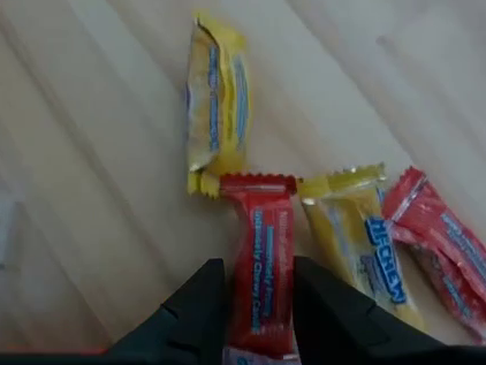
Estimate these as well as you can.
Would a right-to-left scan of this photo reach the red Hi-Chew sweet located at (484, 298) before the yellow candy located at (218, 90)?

yes

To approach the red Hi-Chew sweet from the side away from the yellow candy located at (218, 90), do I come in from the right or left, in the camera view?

right

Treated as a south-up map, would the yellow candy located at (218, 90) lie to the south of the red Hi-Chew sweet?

yes

